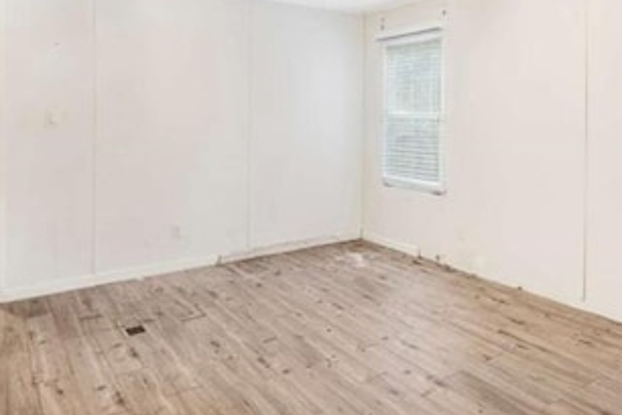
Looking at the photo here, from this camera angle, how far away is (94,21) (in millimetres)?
3975

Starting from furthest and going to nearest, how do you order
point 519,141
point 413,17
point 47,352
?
point 413,17
point 519,141
point 47,352

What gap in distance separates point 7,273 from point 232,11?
105 inches

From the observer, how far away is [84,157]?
4.13 meters

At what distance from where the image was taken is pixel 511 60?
3.73 meters

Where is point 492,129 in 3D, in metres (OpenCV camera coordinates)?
(1.47, -0.65, 3.97)

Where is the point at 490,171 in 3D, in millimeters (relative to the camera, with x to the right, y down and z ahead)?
(1466, -313, 4062)

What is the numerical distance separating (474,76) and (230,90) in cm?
216

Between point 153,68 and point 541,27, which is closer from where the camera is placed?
point 541,27

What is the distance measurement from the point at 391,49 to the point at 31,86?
10.2ft

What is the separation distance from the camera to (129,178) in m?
4.34

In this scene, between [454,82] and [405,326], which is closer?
[405,326]

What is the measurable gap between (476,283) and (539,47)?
1883 mm

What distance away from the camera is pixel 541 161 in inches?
144

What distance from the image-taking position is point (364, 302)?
3.82 meters

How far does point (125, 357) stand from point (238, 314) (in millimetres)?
771

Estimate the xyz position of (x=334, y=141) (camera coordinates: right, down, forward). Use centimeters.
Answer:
(27, -72, 529)

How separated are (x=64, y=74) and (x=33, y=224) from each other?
1.12 m

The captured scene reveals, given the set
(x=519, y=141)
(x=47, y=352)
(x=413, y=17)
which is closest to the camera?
(x=47, y=352)

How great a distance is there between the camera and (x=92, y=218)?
13.9ft

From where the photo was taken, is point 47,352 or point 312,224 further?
point 312,224

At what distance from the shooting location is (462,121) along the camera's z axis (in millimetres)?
4227

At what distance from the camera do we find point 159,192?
4.48 metres
